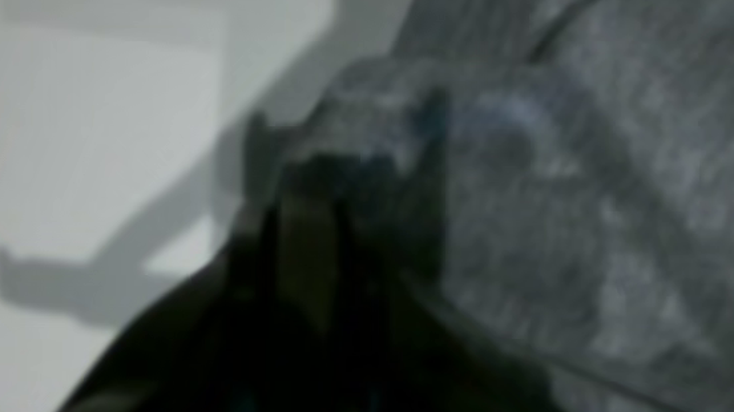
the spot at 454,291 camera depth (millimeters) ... 138
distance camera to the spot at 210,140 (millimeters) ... 156
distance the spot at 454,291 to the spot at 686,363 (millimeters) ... 44
